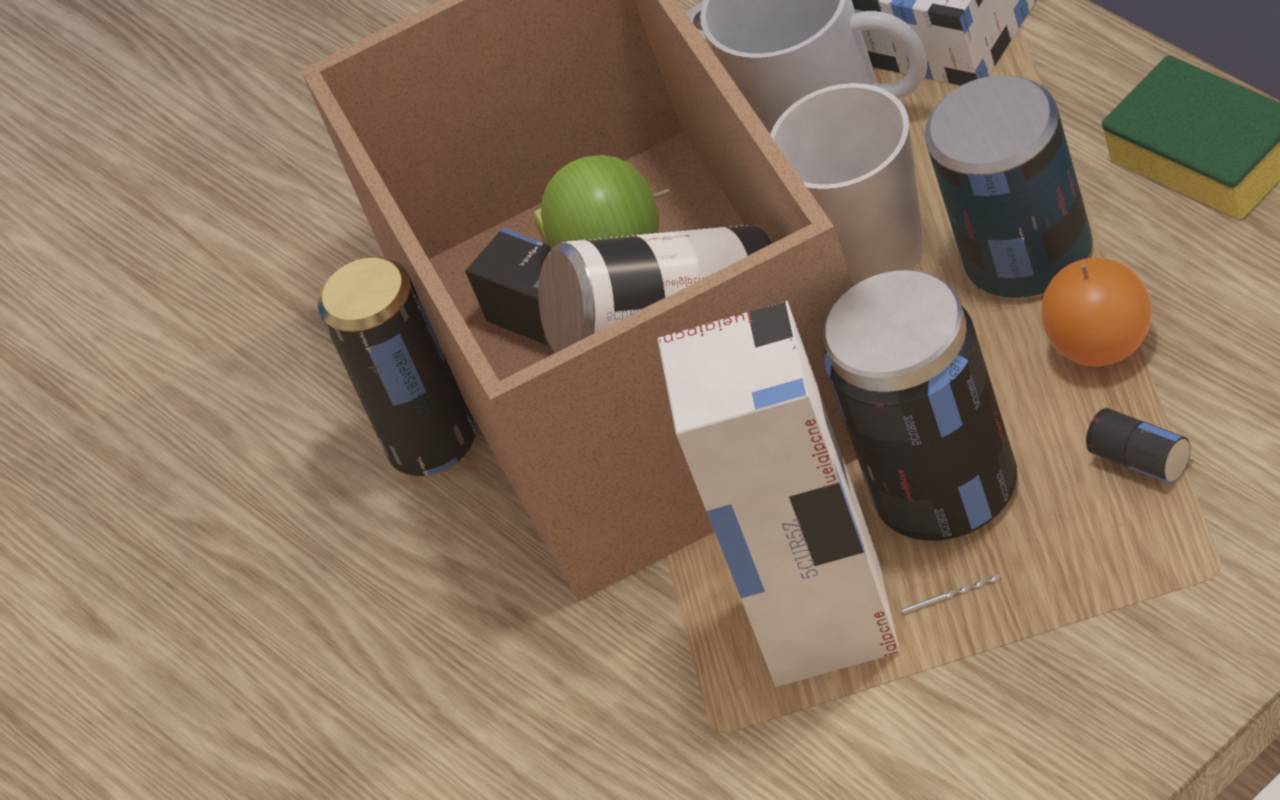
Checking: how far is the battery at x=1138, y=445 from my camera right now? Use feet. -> 7.6
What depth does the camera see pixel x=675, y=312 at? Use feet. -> 7.5
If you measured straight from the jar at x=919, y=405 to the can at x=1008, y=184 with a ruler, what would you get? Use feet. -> 0.6
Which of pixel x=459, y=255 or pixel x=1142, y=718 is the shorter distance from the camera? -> pixel x=1142, y=718
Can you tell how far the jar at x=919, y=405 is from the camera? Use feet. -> 7.4
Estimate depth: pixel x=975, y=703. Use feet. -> 7.5
